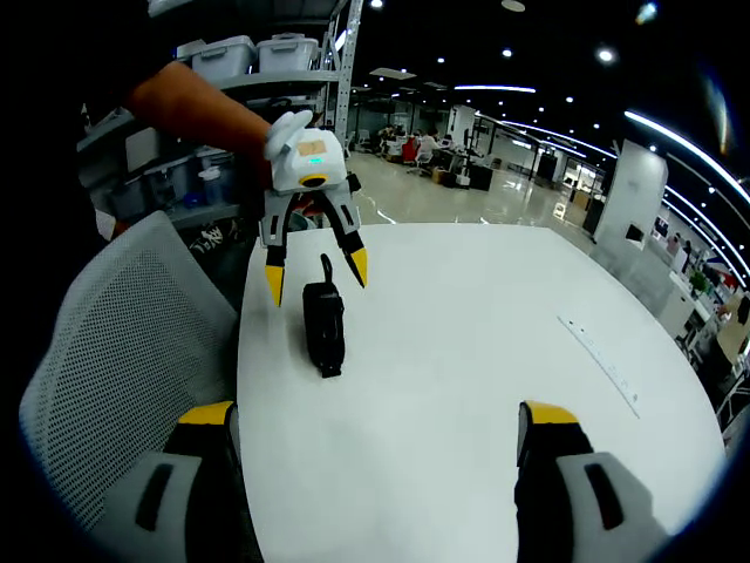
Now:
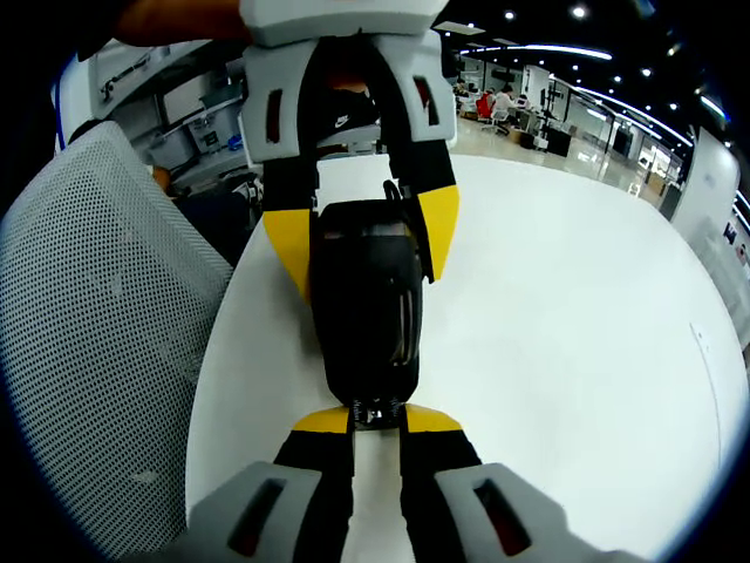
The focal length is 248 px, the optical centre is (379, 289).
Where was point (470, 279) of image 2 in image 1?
[372, 311]
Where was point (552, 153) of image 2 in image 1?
[474, 188]
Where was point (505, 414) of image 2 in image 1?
[391, 367]
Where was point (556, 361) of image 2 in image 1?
[419, 345]
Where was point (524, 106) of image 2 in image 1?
[448, 146]
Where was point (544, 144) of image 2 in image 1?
[466, 182]
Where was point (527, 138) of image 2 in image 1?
[450, 178]
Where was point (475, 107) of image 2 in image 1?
[401, 151]
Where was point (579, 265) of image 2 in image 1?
[445, 295]
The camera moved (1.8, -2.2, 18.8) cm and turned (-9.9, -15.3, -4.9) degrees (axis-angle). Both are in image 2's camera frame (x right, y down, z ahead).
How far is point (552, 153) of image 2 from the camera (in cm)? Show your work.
Match in image 1: (474, 188)
Lens distortion: too large to triangulate
Estimated depth ≈ 314.4 cm
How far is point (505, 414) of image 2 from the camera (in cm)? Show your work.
Match in image 1: (391, 367)
Lens distortion: too large to triangulate
Estimated depth ≈ 11.8 cm
